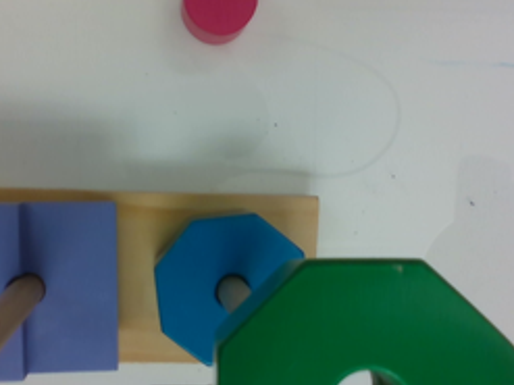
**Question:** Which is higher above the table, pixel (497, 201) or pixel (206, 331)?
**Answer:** pixel (206, 331)

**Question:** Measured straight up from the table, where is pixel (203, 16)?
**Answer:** 2.4 cm

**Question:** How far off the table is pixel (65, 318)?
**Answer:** 5.1 cm

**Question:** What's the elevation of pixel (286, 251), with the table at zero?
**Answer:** 5.0 cm

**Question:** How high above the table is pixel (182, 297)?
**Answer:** 5.0 cm

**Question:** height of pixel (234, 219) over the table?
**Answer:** 5.0 cm

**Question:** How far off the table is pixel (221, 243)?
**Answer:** 5.0 cm

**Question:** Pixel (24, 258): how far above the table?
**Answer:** 5.5 cm

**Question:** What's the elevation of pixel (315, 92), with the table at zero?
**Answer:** 0.0 cm

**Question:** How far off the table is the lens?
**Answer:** 33.3 cm

